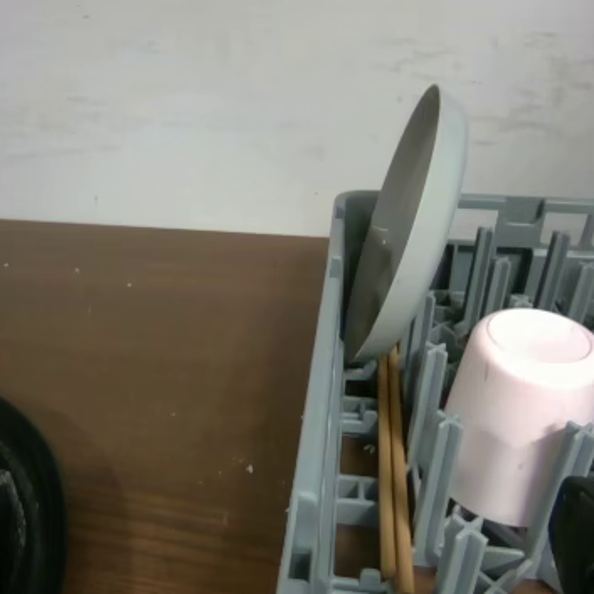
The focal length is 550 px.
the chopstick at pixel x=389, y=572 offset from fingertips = right 2 in, down 5 in, forward 4 in
